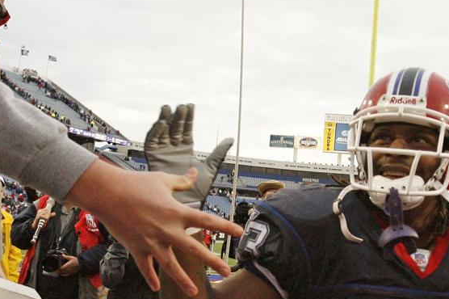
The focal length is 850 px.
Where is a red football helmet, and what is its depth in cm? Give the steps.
Pixel: (416, 111)
Edge pixels: (380, 206), (435, 73)
Size in the image = √((435 − 380)² + (206 − 73)²) = 144 px
Physical size ≈ 30.5 cm
Distance from the camera = focal length × physical size ÷ size in the image = 850 × 30.5 ÷ 144 = 180.0 cm
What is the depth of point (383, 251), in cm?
171.3
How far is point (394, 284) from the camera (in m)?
1.687
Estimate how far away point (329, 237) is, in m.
1.715
